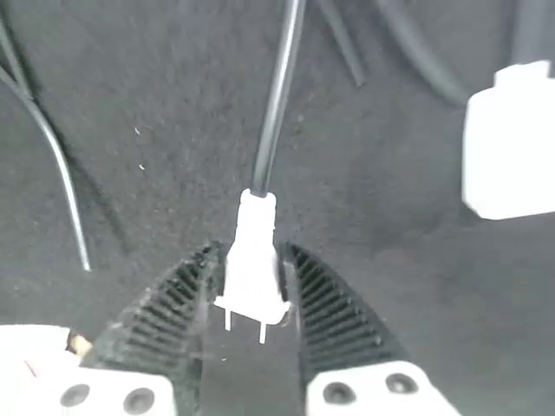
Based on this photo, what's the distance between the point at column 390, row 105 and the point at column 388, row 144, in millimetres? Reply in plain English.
The point at column 390, row 105 and the point at column 388, row 144 are 16 millimetres apart.
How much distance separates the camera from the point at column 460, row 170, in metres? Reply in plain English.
The distance from the camera to the point at column 460, row 170 is 0.167 metres.
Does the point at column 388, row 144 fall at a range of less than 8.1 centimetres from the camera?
No
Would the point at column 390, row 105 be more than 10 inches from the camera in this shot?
No
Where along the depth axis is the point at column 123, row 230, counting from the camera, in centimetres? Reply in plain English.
The distance from the camera to the point at column 123, row 230 is 19.1 centimetres.
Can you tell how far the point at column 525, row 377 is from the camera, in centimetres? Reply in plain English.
Along the camera's viewing axis, the point at column 525, row 377 is 23.2 centimetres out.
